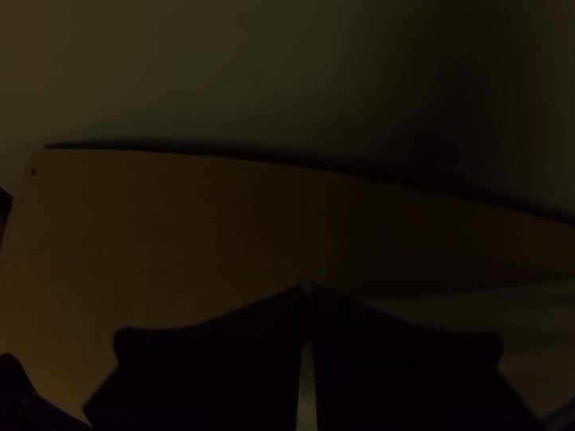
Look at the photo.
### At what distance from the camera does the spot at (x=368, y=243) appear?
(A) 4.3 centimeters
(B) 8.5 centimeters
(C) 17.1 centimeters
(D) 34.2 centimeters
(C) 17.1 centimeters

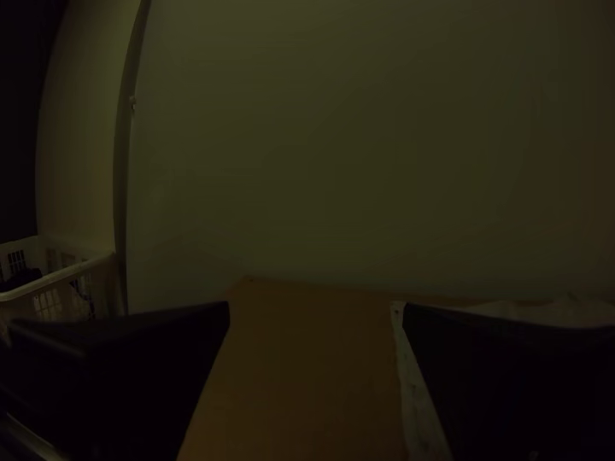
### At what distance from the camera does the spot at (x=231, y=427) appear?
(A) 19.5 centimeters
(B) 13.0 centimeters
(A) 19.5 centimeters

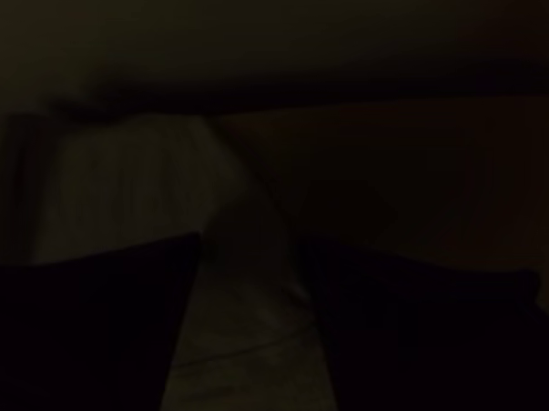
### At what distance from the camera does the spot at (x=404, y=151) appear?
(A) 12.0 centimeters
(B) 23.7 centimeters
(A) 12.0 centimeters

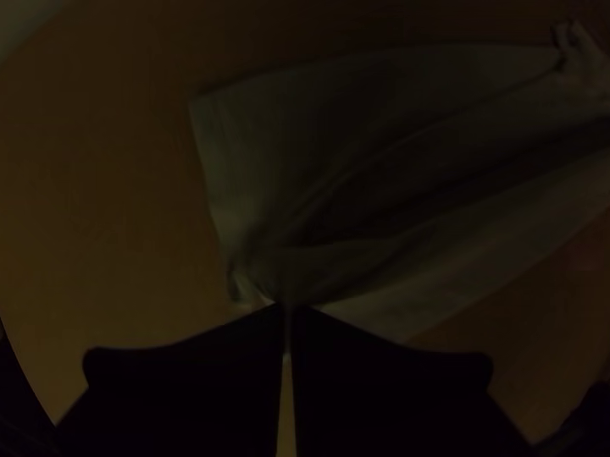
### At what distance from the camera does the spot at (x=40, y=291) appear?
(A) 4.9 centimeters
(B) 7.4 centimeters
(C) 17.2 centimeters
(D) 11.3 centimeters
(C) 17.2 centimeters

